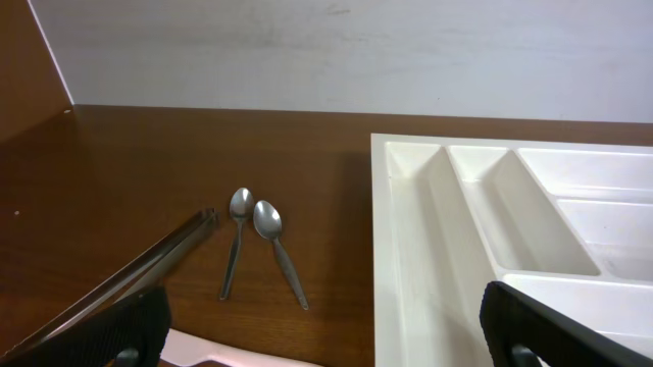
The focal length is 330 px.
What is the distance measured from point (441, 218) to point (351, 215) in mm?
102

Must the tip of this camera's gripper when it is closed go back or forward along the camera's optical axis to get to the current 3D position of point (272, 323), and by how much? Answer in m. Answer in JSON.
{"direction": "forward", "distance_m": 0.173}

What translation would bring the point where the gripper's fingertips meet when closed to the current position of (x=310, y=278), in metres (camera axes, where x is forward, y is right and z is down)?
(0.211, -0.015, 0.054)

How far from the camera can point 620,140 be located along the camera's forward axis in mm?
527

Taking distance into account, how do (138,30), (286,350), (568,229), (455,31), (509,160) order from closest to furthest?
(286,350), (568,229), (509,160), (455,31), (138,30)

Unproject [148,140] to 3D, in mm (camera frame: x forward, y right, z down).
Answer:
(535, -291, -72)

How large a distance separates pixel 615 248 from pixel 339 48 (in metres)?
0.47

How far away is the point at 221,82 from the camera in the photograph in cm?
61.5

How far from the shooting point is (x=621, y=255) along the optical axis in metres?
0.33

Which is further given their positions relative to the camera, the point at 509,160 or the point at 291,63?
the point at 291,63

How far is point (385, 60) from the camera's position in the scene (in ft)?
1.87

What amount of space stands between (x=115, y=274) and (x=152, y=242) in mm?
48

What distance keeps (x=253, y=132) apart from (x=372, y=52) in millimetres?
244

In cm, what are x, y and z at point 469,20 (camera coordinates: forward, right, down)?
(52.6, 22.7, -26.2)

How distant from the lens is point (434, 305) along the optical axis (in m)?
0.29

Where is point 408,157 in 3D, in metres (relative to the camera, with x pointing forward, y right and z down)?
(0.434, 0.106, -0.035)

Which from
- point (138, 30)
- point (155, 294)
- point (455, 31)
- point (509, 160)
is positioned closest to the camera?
point (155, 294)

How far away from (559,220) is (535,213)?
0.120ft

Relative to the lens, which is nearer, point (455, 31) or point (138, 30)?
point (455, 31)

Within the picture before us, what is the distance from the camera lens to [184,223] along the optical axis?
367mm

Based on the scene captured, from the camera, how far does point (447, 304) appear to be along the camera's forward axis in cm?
28.6

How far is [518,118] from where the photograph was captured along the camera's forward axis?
59.4 centimetres

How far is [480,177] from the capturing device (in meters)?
0.44

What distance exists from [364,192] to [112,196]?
315 millimetres

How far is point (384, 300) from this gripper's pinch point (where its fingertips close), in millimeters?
147

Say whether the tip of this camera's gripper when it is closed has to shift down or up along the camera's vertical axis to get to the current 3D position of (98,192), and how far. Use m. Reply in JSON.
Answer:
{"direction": "up", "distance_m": 0.024}

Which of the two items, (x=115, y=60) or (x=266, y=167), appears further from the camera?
(x=115, y=60)
